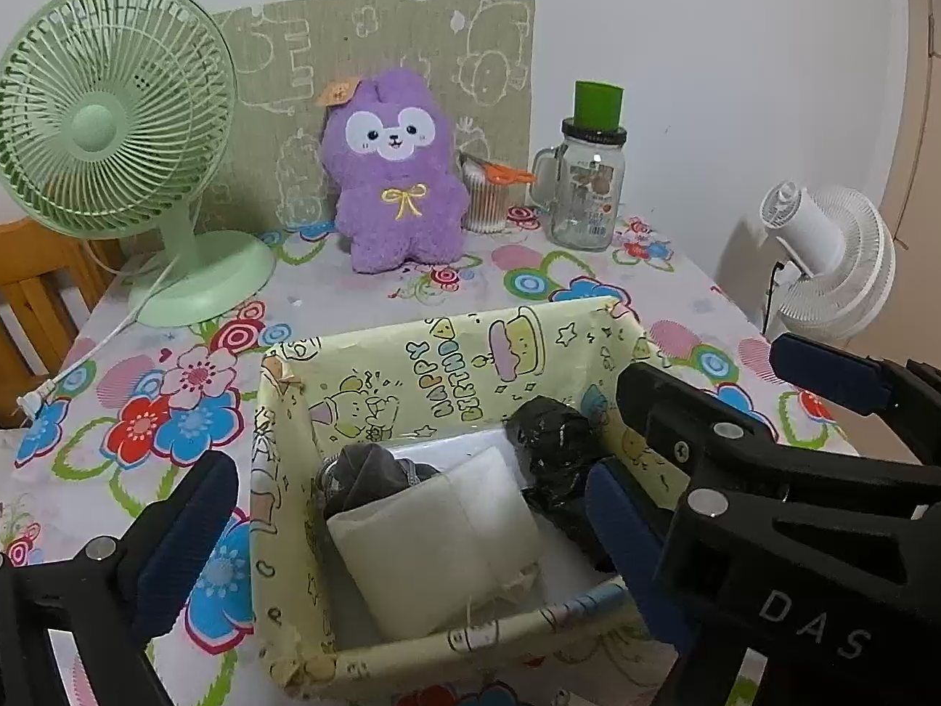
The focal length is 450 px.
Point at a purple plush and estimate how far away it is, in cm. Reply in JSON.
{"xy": [389, 142], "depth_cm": 41.1}
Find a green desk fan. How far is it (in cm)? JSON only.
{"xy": [111, 99], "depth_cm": 22.7}
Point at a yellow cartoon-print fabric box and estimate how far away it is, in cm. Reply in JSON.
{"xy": [433, 378], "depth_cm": 23.5}
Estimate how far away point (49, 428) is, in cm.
28.7
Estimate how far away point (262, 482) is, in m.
0.15
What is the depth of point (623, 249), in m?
0.47
